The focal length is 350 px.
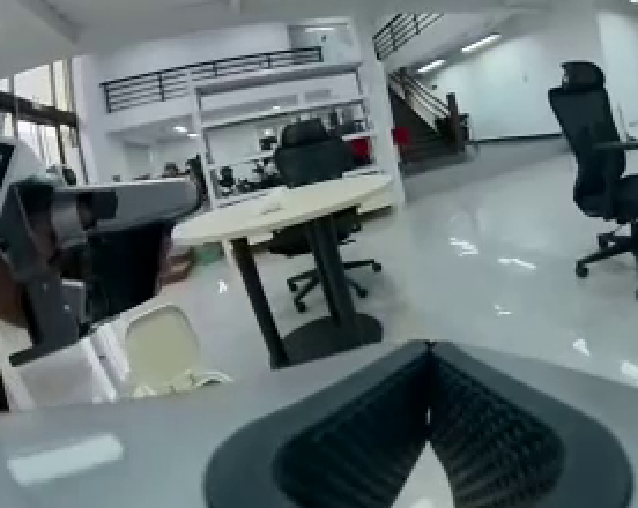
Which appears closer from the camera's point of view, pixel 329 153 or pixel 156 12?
pixel 329 153

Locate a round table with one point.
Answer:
[276,211]

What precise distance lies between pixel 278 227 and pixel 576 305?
4.360 feet

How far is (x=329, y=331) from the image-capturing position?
75.44 inches

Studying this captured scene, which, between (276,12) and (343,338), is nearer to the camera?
(343,338)

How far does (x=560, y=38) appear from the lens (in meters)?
3.665

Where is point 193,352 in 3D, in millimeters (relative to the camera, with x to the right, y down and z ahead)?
(-368, 287, 1063)

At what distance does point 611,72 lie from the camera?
3.371 metres

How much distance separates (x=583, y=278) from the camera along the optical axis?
1.472m

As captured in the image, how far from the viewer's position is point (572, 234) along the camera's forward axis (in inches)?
77.74

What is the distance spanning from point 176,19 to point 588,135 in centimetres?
433.8

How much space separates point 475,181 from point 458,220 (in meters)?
1.916

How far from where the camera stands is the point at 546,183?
11.013 ft

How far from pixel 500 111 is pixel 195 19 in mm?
4843

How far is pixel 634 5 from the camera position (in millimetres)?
3104

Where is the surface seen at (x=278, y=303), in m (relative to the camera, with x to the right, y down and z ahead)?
(-0.277, 0.338, 2.503)

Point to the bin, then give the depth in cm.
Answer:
(160,342), 100.3 cm

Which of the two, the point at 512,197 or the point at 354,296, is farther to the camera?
the point at 512,197

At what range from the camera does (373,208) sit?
13.878 feet

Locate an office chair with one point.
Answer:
(622,183)
